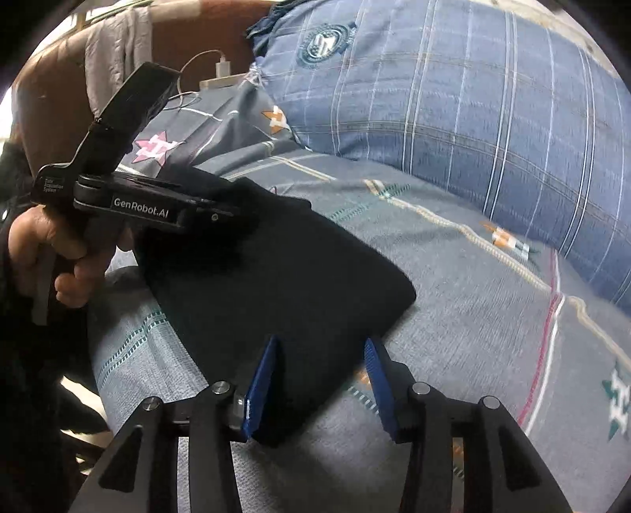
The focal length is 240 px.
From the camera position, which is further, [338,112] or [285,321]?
[338,112]

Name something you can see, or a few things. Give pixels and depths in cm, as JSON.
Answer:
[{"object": "pants", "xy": [276, 284], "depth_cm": 15.1}]

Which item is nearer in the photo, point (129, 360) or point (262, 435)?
point (262, 435)

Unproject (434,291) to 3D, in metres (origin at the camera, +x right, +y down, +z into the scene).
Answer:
(0.087, 0.009, 0.167)

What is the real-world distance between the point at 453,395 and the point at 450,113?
388mm

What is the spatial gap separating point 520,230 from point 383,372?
1.205 ft

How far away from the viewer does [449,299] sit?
0.162 metres

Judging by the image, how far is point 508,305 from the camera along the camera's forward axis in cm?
15.6

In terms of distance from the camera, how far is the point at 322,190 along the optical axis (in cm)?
27.9

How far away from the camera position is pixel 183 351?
0.135 metres

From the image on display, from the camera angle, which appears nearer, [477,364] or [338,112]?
[477,364]

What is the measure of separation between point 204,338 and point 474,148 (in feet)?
1.352

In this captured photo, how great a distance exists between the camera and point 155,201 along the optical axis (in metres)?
0.112

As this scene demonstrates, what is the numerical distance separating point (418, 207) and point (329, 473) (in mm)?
271

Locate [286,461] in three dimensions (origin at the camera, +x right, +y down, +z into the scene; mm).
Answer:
(-15, 87, 93)

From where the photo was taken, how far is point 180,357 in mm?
132

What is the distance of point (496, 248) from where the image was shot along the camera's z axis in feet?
0.700

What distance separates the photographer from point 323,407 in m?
0.114
